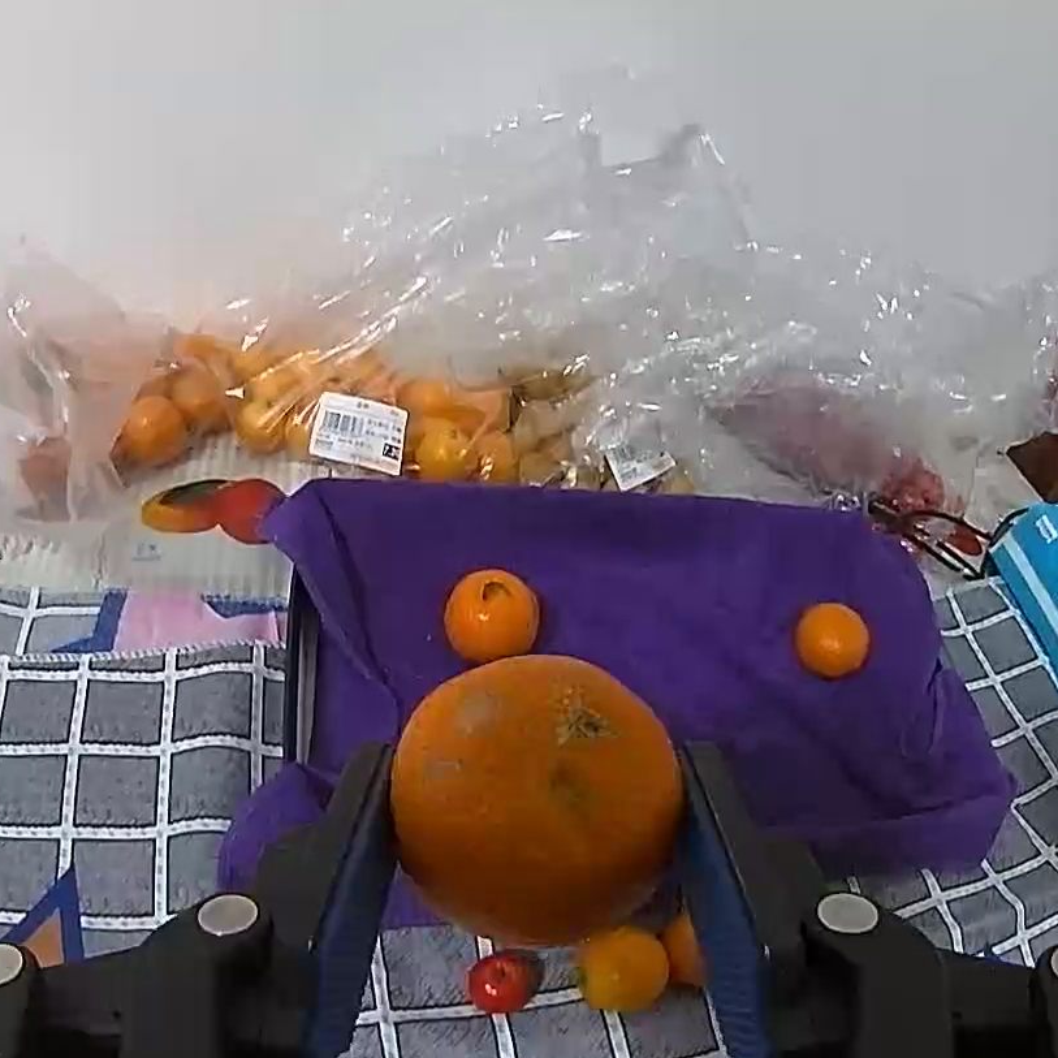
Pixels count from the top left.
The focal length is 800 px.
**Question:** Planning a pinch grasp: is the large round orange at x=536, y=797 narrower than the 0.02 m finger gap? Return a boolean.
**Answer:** False

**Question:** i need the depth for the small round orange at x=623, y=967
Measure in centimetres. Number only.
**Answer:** 25.9

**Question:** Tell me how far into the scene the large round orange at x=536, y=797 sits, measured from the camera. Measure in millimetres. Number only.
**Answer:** 96

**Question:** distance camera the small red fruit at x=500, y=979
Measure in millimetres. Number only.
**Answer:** 256

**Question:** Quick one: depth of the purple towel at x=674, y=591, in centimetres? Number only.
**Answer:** 42.1

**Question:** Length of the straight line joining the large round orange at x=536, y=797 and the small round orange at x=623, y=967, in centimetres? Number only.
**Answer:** 20.4

